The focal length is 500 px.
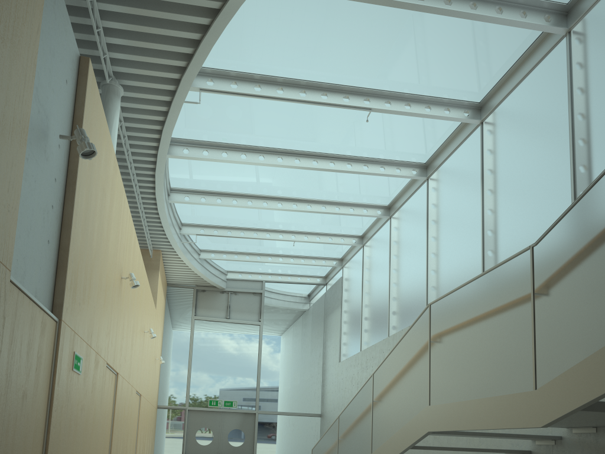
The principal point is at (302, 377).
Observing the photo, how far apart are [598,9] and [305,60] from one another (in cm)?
318

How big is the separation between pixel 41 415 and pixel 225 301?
11726 mm

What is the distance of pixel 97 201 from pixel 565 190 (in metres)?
4.80

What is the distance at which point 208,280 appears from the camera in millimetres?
13839

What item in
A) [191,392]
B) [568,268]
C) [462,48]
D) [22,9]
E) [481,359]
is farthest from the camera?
[191,392]

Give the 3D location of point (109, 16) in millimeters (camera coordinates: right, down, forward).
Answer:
(-1891, -3528, 4906)

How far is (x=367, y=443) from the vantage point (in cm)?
641

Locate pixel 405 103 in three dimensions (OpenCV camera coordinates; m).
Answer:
(1.43, -3.81, 6.98)

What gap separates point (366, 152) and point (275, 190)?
2.07 m

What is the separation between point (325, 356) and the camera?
1486 cm

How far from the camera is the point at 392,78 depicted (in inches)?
258

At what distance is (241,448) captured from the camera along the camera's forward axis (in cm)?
1438

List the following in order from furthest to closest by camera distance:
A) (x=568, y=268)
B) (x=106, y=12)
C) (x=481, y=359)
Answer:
(x=106, y=12) > (x=481, y=359) > (x=568, y=268)

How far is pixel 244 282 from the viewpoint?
14944 millimetres

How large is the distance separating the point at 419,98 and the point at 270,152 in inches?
98.8

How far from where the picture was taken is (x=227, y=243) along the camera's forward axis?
41.2ft

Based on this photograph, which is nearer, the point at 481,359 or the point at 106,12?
the point at 481,359

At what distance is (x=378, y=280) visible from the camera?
11.0 meters

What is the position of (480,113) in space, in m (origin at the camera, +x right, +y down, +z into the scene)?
(2.56, -3.79, 7.23)

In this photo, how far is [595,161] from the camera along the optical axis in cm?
504

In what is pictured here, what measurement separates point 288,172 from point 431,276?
3168 millimetres

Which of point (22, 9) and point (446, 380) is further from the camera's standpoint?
point (446, 380)

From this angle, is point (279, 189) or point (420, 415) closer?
point (420, 415)
